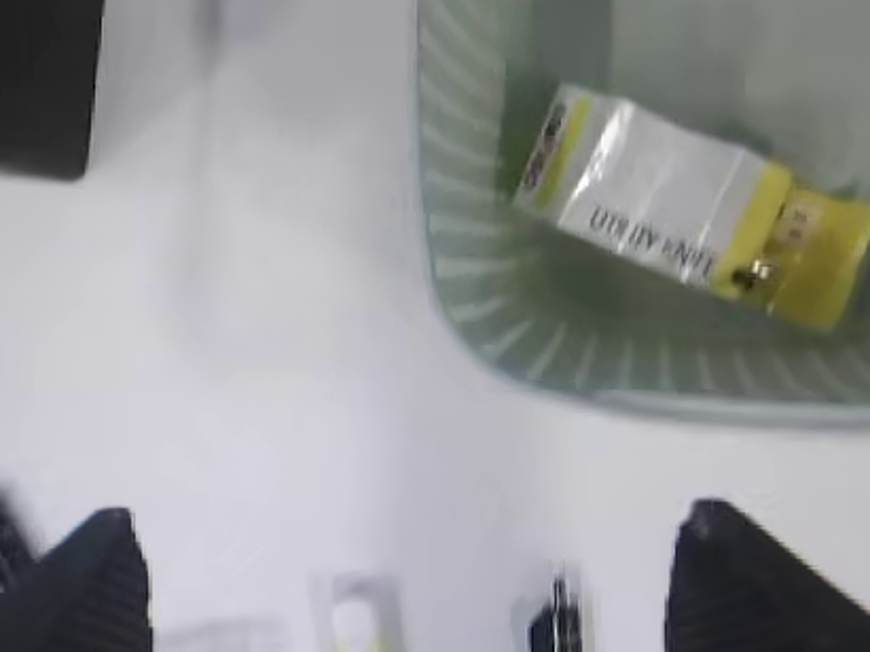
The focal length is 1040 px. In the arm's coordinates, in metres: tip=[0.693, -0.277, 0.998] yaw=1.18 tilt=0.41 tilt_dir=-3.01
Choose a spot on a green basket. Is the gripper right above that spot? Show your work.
Green basket: at (860, 15)
Spot straight below the gripper: (499, 388)
Gap right in the picture ≈ 0.096 m
Gap up in the picture ≈ 0.099 m
Picture right, in the arm's axes = (cos(yaw), sin(yaw)) = (cos(1.18), sin(1.18)) = (0.381, 0.925)
Picture up, in the arm's axes = (-sin(yaw), cos(yaw)) = (-0.925, 0.381)
Move = gap right · picture right + gap up · picture up = 0.096 · (0.381, 0.925) + 0.099 · (-0.925, 0.381) = (-0.055, 0.127) m
Goal = tip + move = (0.693, -0.277) + (-0.055, 0.127) = (0.638, -0.150) m
Distance to move = √((-0.055)² + 0.127²) = 0.138 m
Lined up (within 0.02 m)? 0.138 ≥ 0.02, so no
